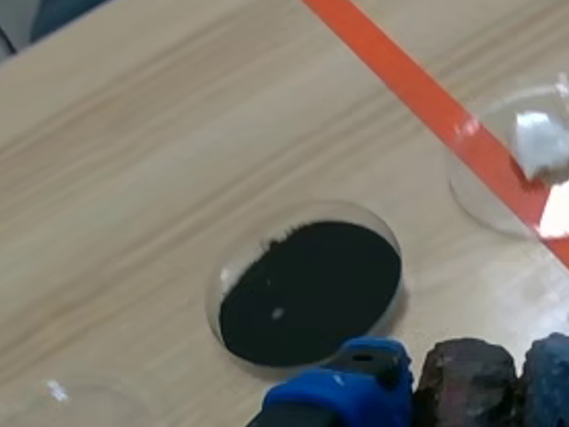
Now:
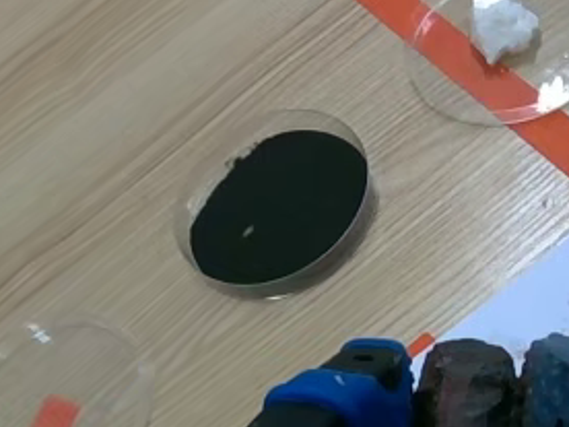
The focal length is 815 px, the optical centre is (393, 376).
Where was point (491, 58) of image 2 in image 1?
[530, 174]
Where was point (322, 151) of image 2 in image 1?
[357, 243]
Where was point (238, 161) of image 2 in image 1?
[273, 244]
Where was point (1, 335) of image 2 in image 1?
[17, 388]
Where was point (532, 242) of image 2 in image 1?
hidden
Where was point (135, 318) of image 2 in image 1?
[156, 387]
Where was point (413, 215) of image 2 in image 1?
[441, 317]
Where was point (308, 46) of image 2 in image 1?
[352, 139]
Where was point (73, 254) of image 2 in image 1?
[100, 315]
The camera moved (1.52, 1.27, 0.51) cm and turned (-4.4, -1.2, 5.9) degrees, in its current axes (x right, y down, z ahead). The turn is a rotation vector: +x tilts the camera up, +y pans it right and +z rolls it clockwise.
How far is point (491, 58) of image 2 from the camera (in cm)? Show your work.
In image 1: (530, 174)
Lens distortion: small
Without the rotation = (530, 174) rotated by (4.4, 1.2, -5.9) degrees = (526, 91)
Parallax in x = 526 - 491 = 35 px
Pixels from centre = 526 - 393 = 133 px
Depth = (focal length · move right - pixels from centre · move ahead) / parallax = (815 · 1.52 - 133 · 0.51) / 35 = (1238.8 - 67.83) / 35 = 1170.97 / 35 = 33.5 cm
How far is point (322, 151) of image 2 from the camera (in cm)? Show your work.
In image 1: (357, 243)
Lens distortion: small
Without the rotation = (357, 243) rotated by (4.4, 1.2, -5.9) degrees = (357, 182)
Parallax in x = 357 - 322 = 35 px
Pixels from centre = 357 - 393 = -36 px
Depth = (focal length · move right - pixels from centre · move ahead) / parallax = (815 · 1.52 - (-36) · 0.51) / 35 = (1238.8 - (-18.36)) / 35 = 1257.16 / 35 = 35.9 cm
